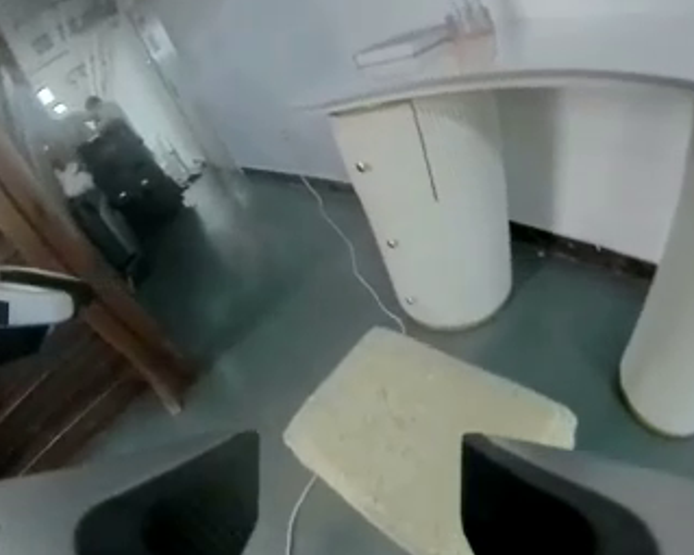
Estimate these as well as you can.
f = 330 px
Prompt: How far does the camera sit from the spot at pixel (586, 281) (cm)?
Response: 96.4

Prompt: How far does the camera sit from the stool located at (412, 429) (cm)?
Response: 42.0

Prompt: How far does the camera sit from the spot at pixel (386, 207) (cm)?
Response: 76.8

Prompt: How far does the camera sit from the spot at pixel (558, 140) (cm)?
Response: 82.4

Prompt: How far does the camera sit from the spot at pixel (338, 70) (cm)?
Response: 128.0

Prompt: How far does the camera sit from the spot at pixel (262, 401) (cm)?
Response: 107.4

